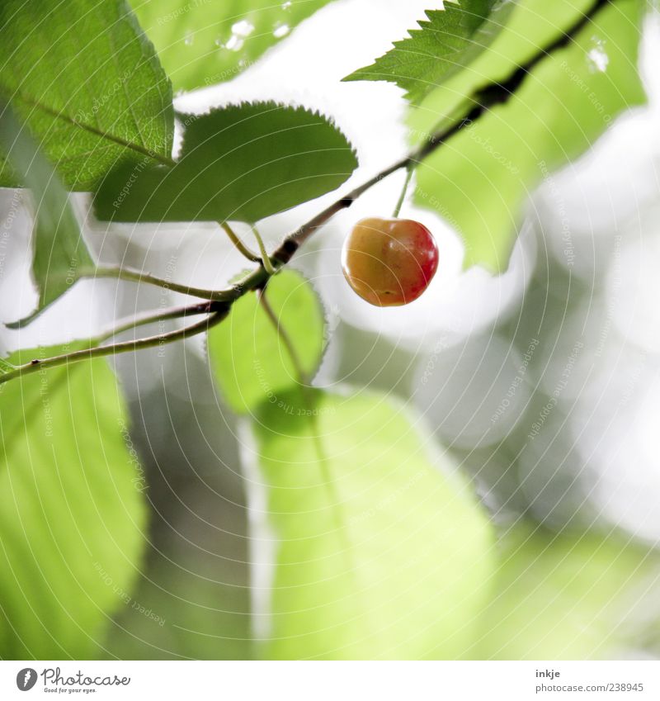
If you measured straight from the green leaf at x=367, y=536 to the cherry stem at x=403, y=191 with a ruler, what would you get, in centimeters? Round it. Around 6 centimeters.
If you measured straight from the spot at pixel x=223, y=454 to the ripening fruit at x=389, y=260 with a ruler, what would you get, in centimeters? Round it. Around 5 centimeters.
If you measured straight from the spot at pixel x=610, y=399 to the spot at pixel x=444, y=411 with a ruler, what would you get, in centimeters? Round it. Around 3 centimeters.
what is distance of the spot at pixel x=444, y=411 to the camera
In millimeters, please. 136 millimeters or so.
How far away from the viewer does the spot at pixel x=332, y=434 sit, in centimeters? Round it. Around 14 centimeters.
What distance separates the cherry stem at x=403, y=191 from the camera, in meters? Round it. The cherry stem at x=403, y=191 sits about 0.13 meters away.
